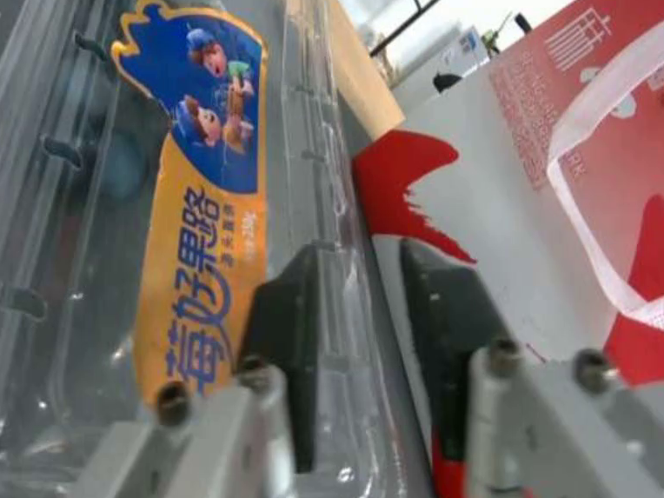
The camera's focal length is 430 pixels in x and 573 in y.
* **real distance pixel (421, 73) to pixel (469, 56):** 32.7 centimetres
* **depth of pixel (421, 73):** 296.5 centimetres
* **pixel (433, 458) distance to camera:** 32.9 centimetres
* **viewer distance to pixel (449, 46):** 288.4 centimetres
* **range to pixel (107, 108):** 13.8 centimetres
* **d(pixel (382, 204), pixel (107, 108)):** 27.3 centimetres
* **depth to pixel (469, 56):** 281.9 centimetres
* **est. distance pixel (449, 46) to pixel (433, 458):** 290.3 centimetres
